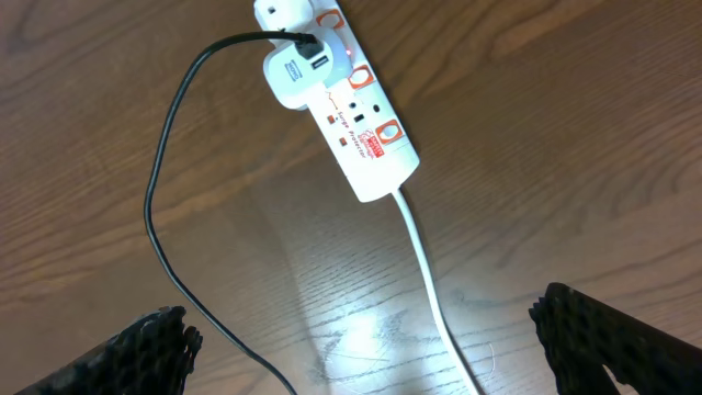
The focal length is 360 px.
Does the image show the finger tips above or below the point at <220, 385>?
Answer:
above
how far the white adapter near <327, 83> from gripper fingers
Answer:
230 mm
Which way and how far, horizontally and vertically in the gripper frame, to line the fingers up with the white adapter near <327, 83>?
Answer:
left: 18 mm and up: 34 mm
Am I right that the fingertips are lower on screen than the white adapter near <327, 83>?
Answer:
yes
